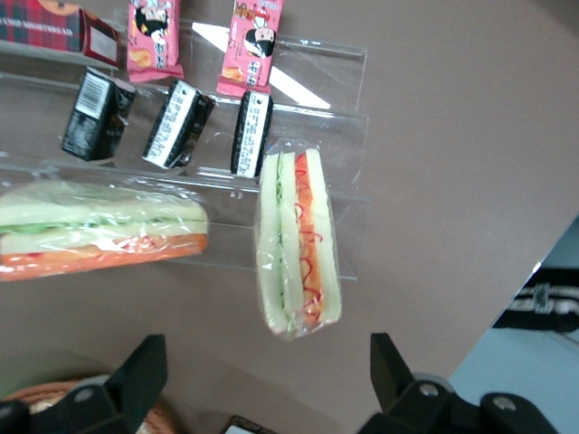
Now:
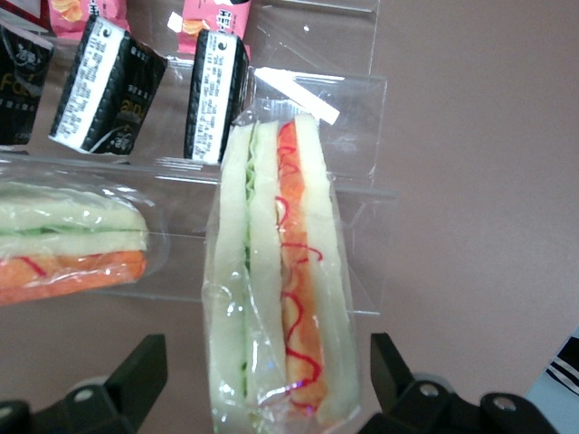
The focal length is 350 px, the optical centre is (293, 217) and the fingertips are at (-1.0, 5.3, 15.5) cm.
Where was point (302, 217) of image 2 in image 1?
[311, 216]
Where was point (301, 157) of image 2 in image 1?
[310, 179]
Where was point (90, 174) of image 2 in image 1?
[166, 182]
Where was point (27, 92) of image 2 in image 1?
[122, 124]
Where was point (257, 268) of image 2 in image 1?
[286, 244]
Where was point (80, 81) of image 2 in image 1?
[165, 122]
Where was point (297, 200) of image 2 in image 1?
[308, 206]
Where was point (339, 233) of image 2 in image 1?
[332, 226]
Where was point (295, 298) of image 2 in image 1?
[307, 260]
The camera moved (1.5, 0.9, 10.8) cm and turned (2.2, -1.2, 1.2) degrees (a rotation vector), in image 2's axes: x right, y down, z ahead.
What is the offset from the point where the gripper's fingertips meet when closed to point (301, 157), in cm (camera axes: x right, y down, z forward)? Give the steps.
Match in image 1: (310, 179)
Lens distortion: small
Without the rotation = (310, 179) rotated by (-2.2, 1.2, -1.2) degrees = (317, 192)
Parallax in y = 192 - 157 = 35 px
Pixels from centre = 192 - 217 = -25 px
Depth = (focal length × move down - pixels from centre × move ahead) / parallax = (350 × 0.9 - (-25) × 10.8) / 35 = (315 - (-270)) / 35 = 585 / 35 = 16.7 cm
Right of the camera = (x - centre x) × depth / focal length = (301 - 293) × 16.7 / 350 = 0.4 cm
Down from the camera = (y - centre y) × depth / focal length = (157 - 217) × 16.7 / 350 = -2.9 cm
Offset = (right, down, depth) - fingertips = (0.4, -2.9, 16.7) - (-1.0, 5.3, 15.5) = (1.4, -8.2, 1.2) cm
Between the fingers? no
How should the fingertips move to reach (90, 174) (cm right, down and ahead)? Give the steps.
Match in image 1: (166, 182)
Lens distortion: small
Without the rotation = (166, 182) rotated by (-2.2, 1.2, -1.2) degrees = (174, 198)
Parallax in x = 174 - 90 = 84 px
Pixels from centre = 174 - 293 = -119 px
Depth = (focal length × move right - pixels from centre × move ahead) / parallax = (350 × 1.5 - (-119) × 10.8) / 84 = (525 - (-1285.2)) / 84 = 1810.2 / 84 = 21.6 cm
Right of the camera = (x - centre x) × depth / focal length = (90 - 293) × 21.6 / 350 = -12.5 cm
Down from the camera = (y - centre y) × depth / focal length = (174 - 217) × 21.6 / 350 = -2.7 cm
Offset = (right, down, depth) - fingertips = (-12.5, -2.7, 21.6) - (-1.0, 5.3, 15.5) = (-11.5, -8.0, 6.1) cm
Between the fingers? no
